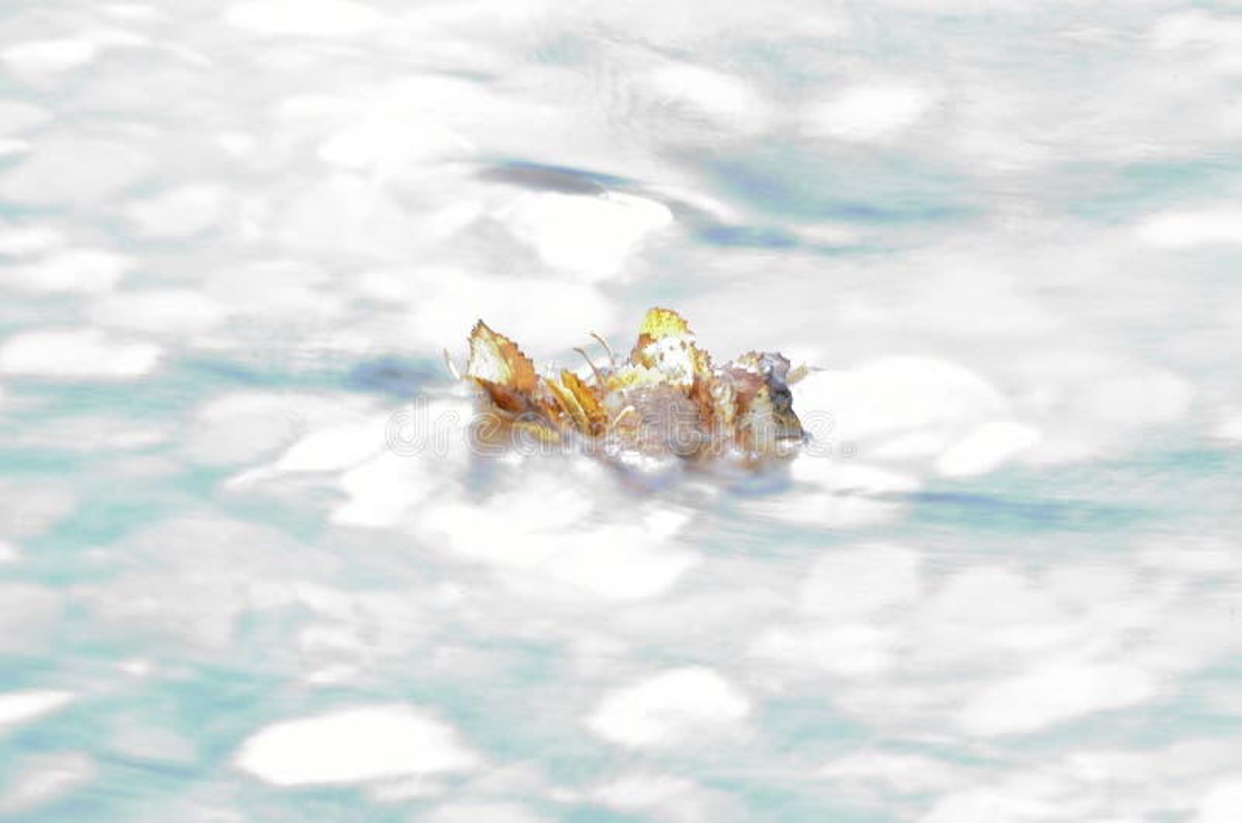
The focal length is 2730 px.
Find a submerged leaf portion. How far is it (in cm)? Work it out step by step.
Position in the image: (646, 398)
Edge pixels: (466, 376), (792, 410)
Span in pixels = sqrt((792 - 466)^2 + (410 - 376)^2) = 328 px
Real span ≈ 14.0 cm
Distance = focal length * real span / span in pixels = 2730 * 14.0 / 328 = 116.5 cm
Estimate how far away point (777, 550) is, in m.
1.10
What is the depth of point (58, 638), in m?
1.03
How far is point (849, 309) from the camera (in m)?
1.29
